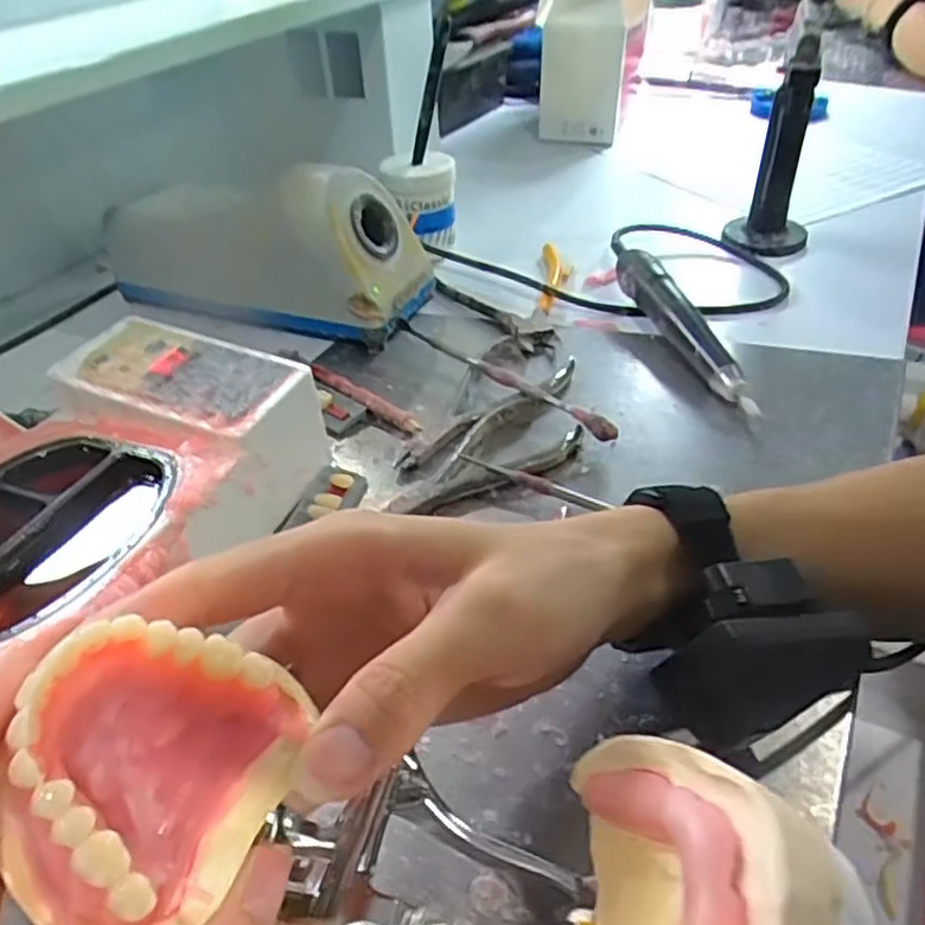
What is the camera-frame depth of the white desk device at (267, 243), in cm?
51.1
